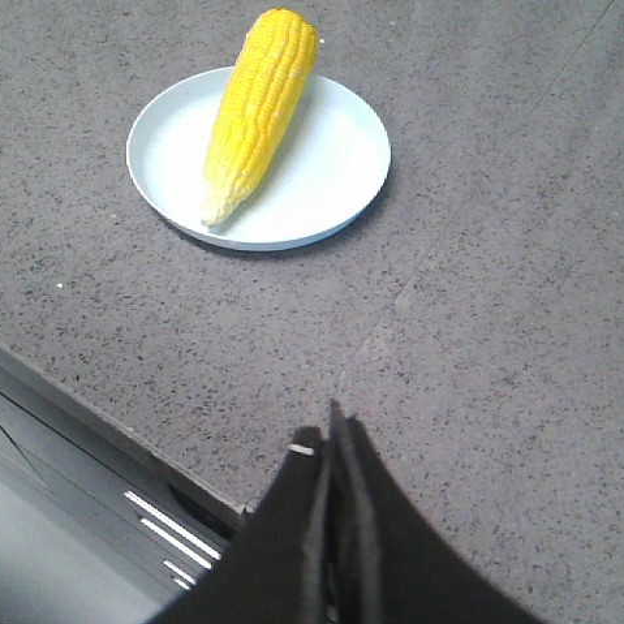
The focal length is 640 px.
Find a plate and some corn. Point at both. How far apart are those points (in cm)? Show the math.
Plate: at (331, 162), depth ≈ 47.1 cm
Corn: at (276, 59), depth ≈ 44.8 cm
Gap in the image plane ≈ 7.7 cm
Depth gap = 47.1 - 44.8 = 2.3 cm
Straight-line distance = √(gap in the image plane² + depth gap²) = √(7.7² + 2.3²) = 8.0 cm
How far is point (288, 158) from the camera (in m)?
0.47
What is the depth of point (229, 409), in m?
0.35
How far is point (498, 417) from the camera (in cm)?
35.9
